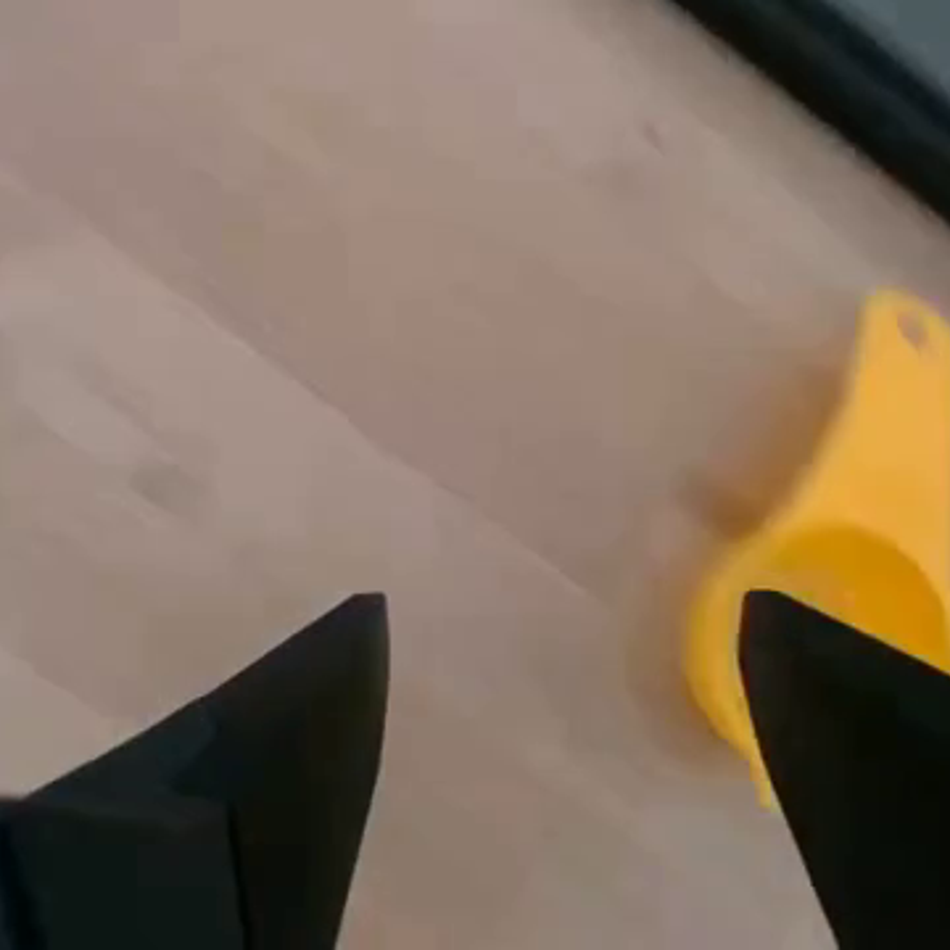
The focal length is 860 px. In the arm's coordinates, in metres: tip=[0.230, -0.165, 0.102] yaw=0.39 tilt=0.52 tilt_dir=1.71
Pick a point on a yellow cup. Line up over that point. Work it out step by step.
Yellow cup: pixel (835, 581)
Where the gripper would land: (460, 615)
Error right in the image ≈ 0.087 m
Error up in the image ≈ 0.009 m
Image right, in the arm's axes = (cos(yaw), sin(yaw)) = (cos(0.39), sin(0.39)) = (0.925, 0.380)
Image up, in the arm's axes = (-sin(yaw), cos(yaw)) = (-0.380, 0.925)
Move = error right × image right + error up × image up = 0.087 × (0.925, 0.380) + 0.009 × (-0.380, 0.925) = (0.077, 0.041) m
Goal = tip + move = (0.230, -0.165) + (0.077, 0.041) = (0.307, -0.124) m
Distance to move = √(0.077² + 0.041²) = 0.087 m
Lined up before moving (within 0.02 m)? 0.087 ≥ 0.02, so no
